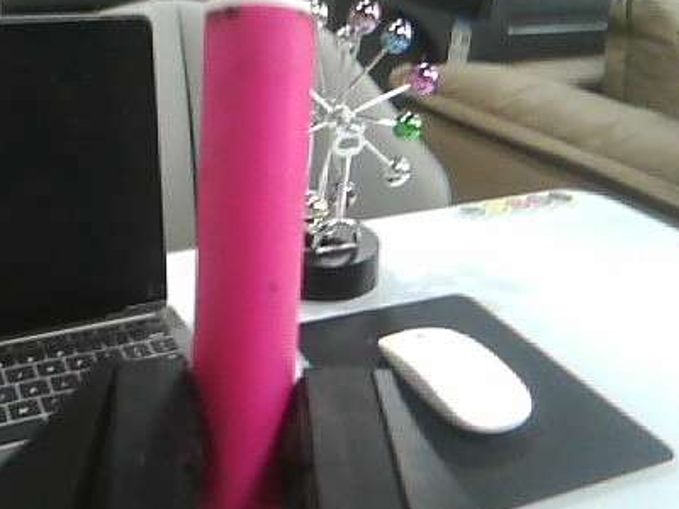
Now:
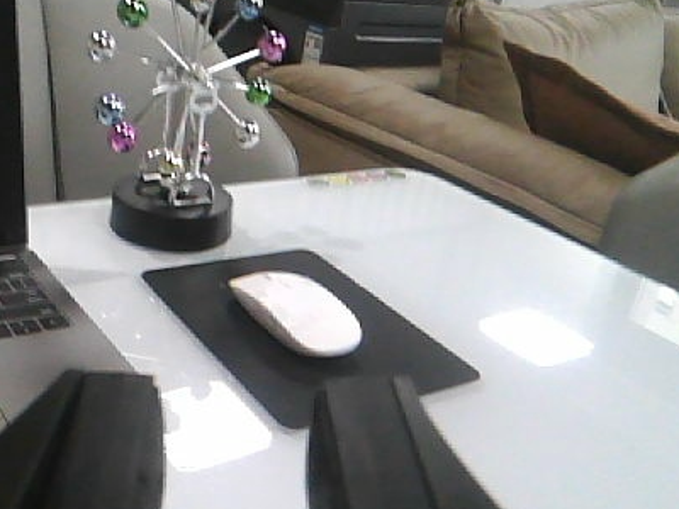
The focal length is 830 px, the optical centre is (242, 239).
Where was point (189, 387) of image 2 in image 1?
hidden
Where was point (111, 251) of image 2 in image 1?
hidden
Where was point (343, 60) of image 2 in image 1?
[494, 55]
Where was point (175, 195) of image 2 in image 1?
[319, 242]
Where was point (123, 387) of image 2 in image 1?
on the gripper
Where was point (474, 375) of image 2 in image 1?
[666, 454]
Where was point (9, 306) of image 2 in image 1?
hidden
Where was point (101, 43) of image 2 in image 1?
hidden
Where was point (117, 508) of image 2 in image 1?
on the gripper
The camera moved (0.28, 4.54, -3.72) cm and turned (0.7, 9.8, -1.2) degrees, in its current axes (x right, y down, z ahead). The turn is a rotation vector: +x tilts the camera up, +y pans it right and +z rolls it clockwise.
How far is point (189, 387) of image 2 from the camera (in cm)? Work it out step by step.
In image 1: hidden, so can't triangulate
Depth by eye ≈ 50.8 cm
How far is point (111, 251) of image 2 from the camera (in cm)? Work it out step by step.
In image 1: hidden, so can't triangulate
Depth by eye ≈ 66.7 cm
